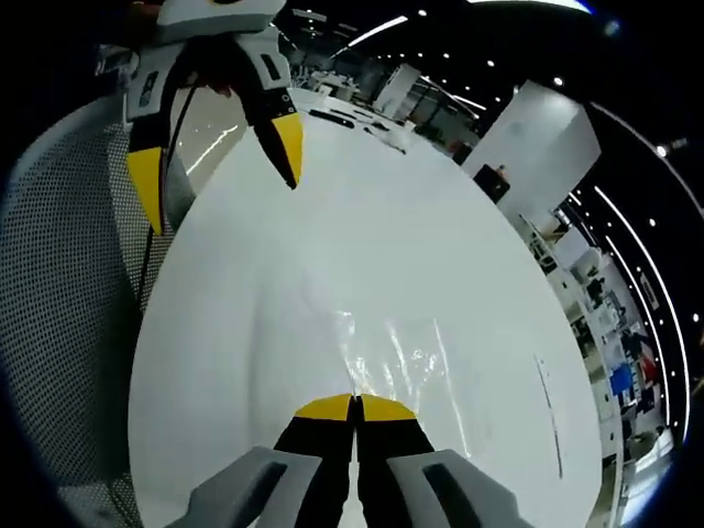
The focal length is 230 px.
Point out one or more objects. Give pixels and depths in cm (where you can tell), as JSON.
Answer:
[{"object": "clear resealable bag", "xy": [402, 369]}, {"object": "worktop", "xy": [352, 119]}, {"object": "white pillar", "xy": [526, 143], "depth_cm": 160.9}]

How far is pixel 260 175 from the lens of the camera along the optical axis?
29.0cm

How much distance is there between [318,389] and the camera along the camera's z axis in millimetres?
161

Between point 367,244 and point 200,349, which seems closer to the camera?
point 200,349

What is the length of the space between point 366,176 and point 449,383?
0.399m

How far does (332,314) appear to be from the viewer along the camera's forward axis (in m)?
0.209

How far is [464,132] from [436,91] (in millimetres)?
1229

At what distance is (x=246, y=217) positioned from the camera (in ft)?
0.763

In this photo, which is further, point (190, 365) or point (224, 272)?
point (224, 272)

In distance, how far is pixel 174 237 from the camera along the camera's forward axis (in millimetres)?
176

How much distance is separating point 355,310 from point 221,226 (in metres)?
0.165

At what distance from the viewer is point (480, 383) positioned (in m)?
0.236

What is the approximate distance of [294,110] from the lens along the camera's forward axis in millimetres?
114

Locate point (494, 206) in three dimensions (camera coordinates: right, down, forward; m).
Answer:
(0.764, -0.404, 1.045)

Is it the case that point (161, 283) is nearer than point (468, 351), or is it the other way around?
point (161, 283)

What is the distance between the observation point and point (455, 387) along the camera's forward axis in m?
0.217

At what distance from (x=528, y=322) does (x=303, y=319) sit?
0.490m

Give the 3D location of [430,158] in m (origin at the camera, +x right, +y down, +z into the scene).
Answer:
(0.367, -0.580, 0.952)
